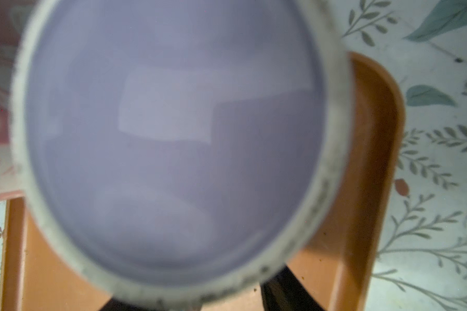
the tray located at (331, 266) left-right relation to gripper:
right
